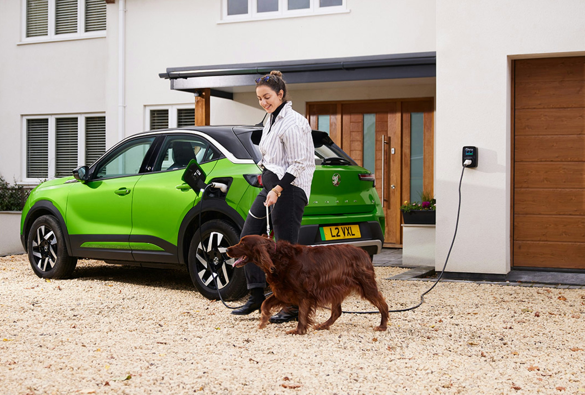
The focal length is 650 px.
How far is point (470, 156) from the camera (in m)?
7.672
